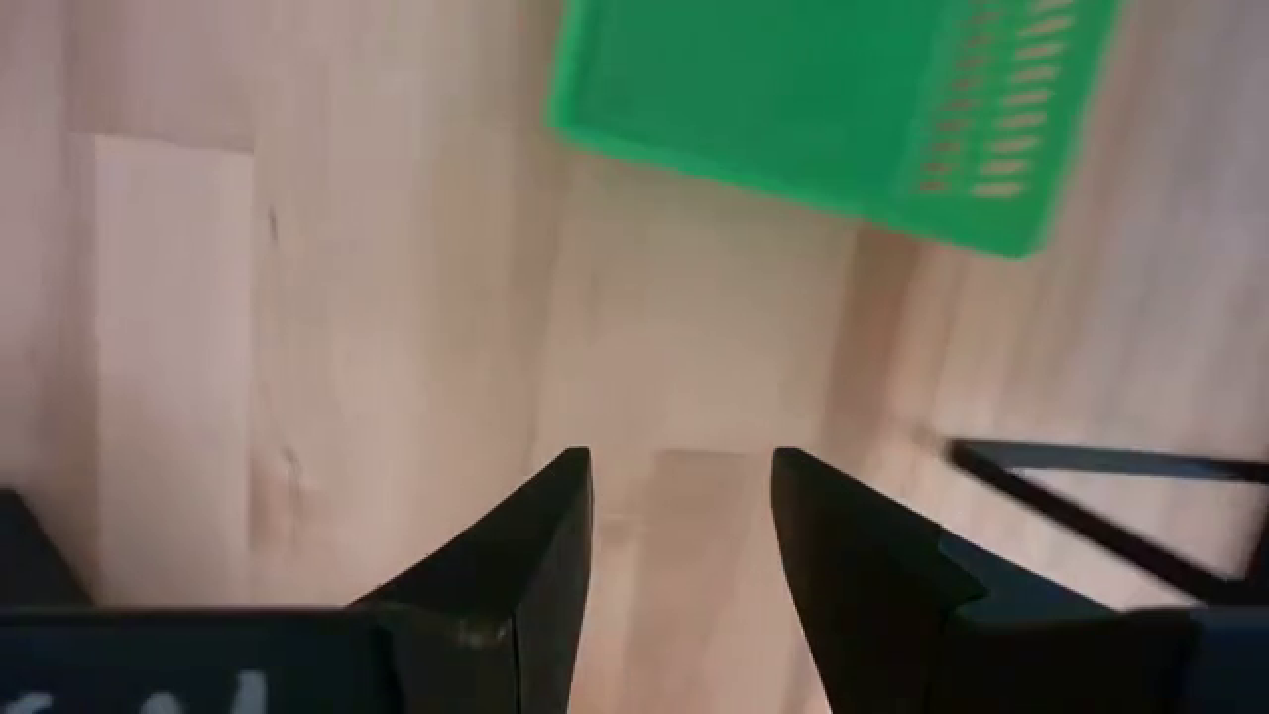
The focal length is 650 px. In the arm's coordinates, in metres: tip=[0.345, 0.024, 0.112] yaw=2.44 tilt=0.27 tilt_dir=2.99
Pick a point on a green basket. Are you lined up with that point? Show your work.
Green basket: pixel (887, 110)
Going straight down, the gripper lands at: (582, 338)
Gap right in the picture ≈ 0.112 m
Gap up in the picture ≈ 0.079 m
Picture right, in the arm's axes = (cos(yaw), sin(yaw)) = (cos(2.44), sin(2.44)) = (-0.764, 0.645)
Picture up, in the arm's axes = (-sin(yaw), cos(yaw)) = (-0.645, -0.764)
Move = gap right · picture right + gap up · picture up = 0.112 · (-0.764, 0.645) + 0.079 · (-0.645, -0.764) = (-0.137, 0.012) m
New position = tip + move = (0.345, 0.024) + (-0.137, 0.012) = (0.208, 0.036) m
Length of the move = √((-0.137)² + 0.012²) = 0.138 m
Lined up (within 0.02 m)? 0.138 ≥ 0.02, so no
